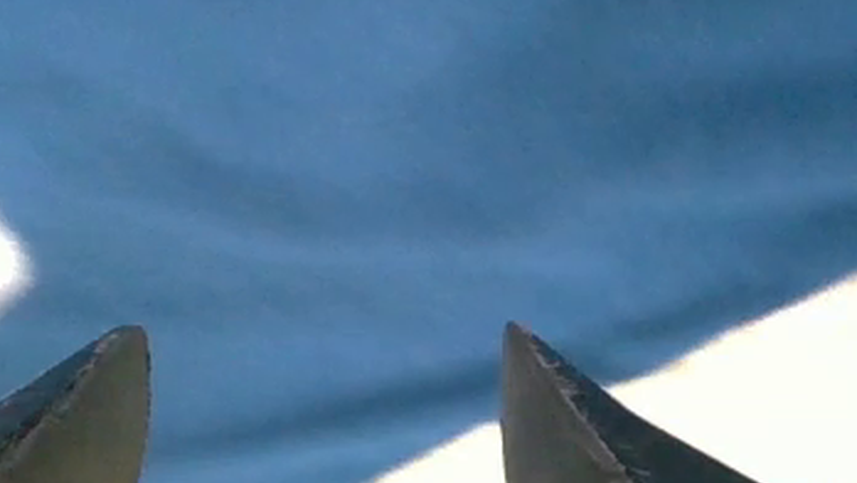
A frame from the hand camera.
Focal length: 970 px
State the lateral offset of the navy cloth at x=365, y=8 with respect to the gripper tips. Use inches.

right by 0.3 inches

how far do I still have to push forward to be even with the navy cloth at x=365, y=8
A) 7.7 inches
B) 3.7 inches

B

